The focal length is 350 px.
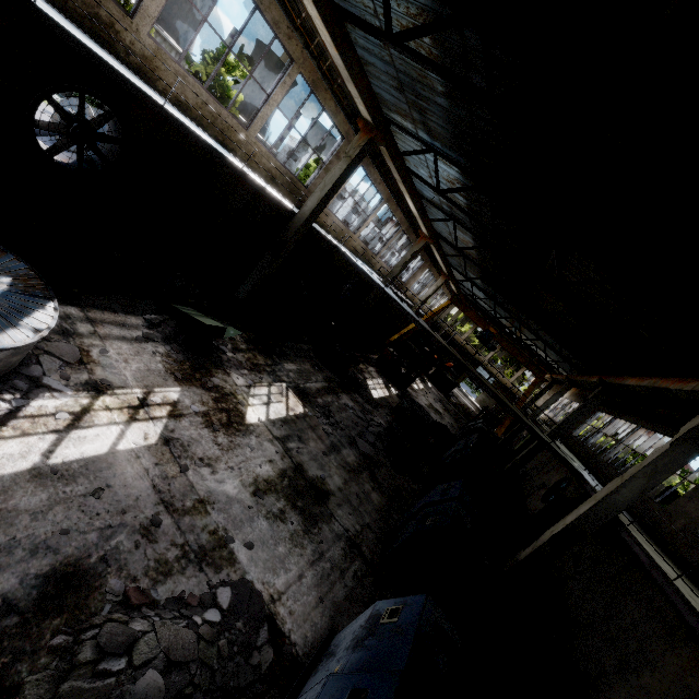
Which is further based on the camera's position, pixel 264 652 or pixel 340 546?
pixel 340 546

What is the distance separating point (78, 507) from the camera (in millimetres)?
4367

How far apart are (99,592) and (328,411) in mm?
8001

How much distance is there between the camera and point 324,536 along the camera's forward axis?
277 inches

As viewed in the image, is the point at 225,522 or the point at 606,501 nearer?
the point at 225,522

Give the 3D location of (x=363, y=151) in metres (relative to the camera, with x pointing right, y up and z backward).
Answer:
(0.46, 6.73, -11.87)

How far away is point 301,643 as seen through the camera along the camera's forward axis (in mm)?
5020

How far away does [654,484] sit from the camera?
26.9 ft

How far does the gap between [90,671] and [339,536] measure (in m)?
4.71

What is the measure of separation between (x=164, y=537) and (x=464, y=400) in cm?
3828

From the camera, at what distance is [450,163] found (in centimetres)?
1400

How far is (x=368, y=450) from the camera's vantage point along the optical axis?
37.9 feet

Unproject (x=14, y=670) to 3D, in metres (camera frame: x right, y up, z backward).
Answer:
(-2.93, -2.81, -3.06)

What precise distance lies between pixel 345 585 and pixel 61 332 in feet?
22.7

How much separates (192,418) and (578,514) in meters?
9.48

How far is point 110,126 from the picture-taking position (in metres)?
9.95

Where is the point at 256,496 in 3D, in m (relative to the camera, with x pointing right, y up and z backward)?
(-1.76, -2.76, -6.57)

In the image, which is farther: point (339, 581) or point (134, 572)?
point (339, 581)

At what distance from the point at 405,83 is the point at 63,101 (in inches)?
535

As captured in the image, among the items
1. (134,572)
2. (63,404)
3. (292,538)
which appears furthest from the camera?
(292,538)

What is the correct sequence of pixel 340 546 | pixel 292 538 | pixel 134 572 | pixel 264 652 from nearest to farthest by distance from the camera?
pixel 134 572
pixel 264 652
pixel 292 538
pixel 340 546

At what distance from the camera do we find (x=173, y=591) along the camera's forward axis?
4387mm

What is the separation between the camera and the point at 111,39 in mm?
8172
